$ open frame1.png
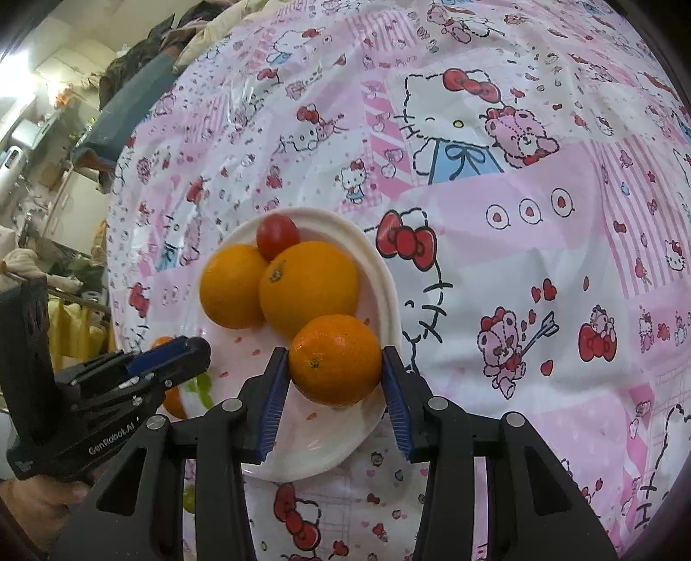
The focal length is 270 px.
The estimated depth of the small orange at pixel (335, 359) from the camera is ten centimetres.
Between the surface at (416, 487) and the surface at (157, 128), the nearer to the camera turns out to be the surface at (416, 487).
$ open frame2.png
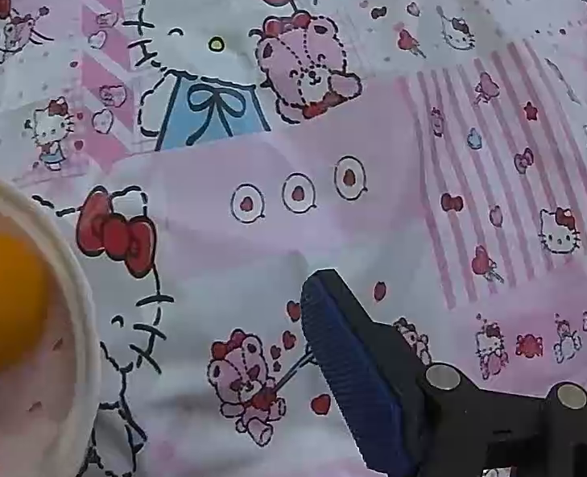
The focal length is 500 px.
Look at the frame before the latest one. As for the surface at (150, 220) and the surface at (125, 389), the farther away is the surface at (150, 220).
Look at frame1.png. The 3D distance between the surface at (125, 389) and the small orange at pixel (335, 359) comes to thirteen centimetres.
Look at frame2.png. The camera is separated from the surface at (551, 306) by twenty centimetres.
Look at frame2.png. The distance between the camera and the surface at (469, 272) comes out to twenty centimetres.
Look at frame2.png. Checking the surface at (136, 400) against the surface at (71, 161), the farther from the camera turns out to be the surface at (71, 161).
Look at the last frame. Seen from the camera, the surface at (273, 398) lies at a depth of twenty centimetres.
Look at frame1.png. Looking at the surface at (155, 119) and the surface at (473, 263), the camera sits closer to the surface at (473, 263).
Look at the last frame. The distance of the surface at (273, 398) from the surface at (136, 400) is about six centimetres.
